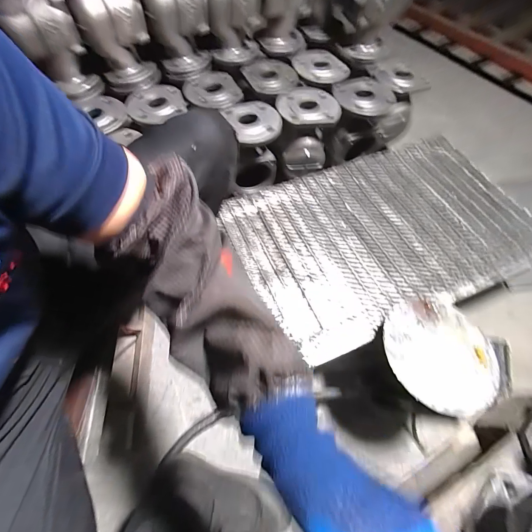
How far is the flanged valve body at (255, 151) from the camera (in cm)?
77.3
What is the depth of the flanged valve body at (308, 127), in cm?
78.5
